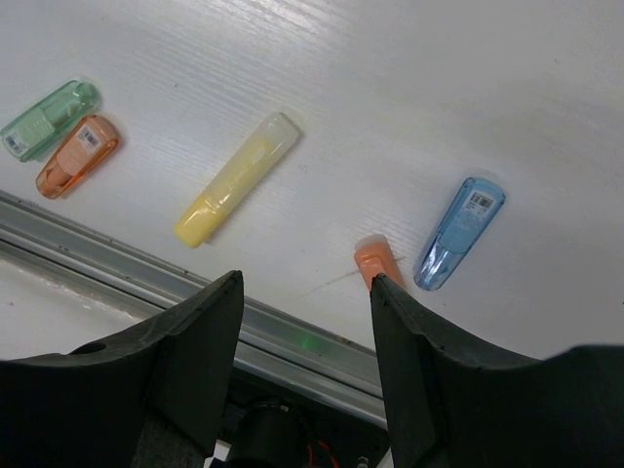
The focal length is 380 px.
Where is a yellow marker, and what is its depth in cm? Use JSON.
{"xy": [276, 134], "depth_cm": 24.6}
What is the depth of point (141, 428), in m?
0.067
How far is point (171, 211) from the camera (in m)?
0.291
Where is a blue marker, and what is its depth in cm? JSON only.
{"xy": [480, 199], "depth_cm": 23.4}
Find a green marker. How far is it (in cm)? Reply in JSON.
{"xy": [40, 127], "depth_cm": 26.7}
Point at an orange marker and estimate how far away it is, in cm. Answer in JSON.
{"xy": [373, 255], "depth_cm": 26.1}
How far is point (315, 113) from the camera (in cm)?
24.4
